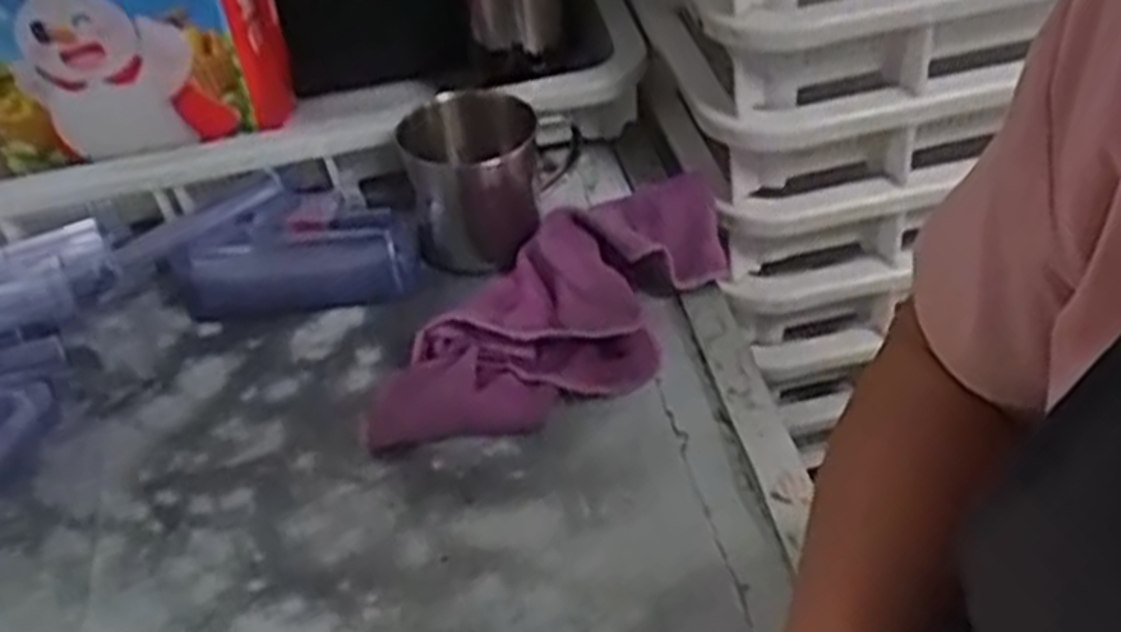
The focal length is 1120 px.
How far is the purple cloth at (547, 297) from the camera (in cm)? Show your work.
Opposite edges: (375, 452), (689, 173)
Real size ≈ 23.1 cm
Apparent size = √((689 - 375)² + (452 - 173)²) = 420 px
Depth = focal length · real size / apparent size = 1120 · 23.1 / 420 = 61.6 cm
